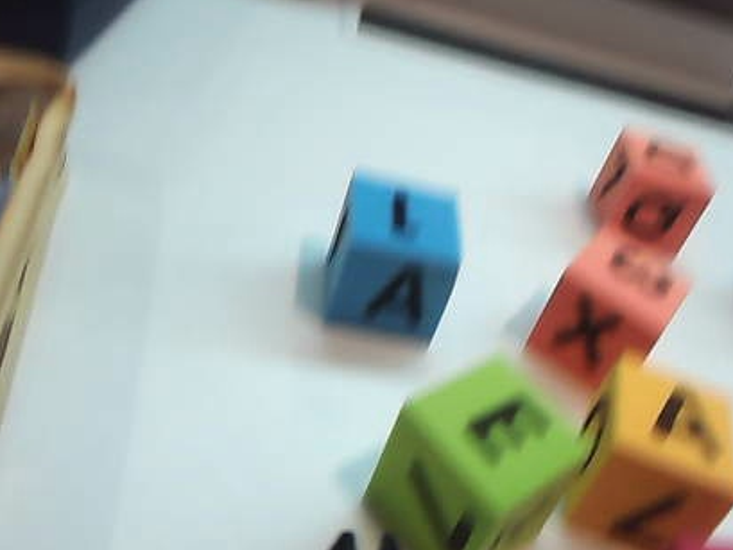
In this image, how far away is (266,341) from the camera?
13.78 inches

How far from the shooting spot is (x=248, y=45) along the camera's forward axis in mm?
548

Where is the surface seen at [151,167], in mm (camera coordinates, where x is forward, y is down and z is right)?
(419, -54, -107)

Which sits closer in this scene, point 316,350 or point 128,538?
point 128,538

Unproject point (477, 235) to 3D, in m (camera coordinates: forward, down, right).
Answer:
(0.452, -0.022, 0.062)

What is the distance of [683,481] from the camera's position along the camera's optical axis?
288mm

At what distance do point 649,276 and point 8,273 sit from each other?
26.5 centimetres

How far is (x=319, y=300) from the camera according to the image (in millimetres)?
378

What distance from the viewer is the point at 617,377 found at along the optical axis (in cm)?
31.6

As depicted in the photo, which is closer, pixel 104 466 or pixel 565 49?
pixel 104 466

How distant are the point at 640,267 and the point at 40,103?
278 millimetres

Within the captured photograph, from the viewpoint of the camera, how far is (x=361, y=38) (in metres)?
0.606

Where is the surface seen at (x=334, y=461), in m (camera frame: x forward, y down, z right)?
(0.313, 0.070, -0.012)

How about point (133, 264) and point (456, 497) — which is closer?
point (456, 497)

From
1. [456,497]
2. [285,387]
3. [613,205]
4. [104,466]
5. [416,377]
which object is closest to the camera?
[456,497]

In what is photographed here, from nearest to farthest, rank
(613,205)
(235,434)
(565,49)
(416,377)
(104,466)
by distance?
(104,466) → (235,434) → (416,377) → (613,205) → (565,49)

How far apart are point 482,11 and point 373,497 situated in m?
0.509

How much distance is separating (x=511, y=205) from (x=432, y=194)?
12.5 cm

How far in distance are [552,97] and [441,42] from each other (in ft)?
0.330

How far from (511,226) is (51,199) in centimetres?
24.2

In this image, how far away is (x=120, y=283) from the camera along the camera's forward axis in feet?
1.162

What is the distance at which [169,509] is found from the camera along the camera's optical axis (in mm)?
282

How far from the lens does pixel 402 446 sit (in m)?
0.280
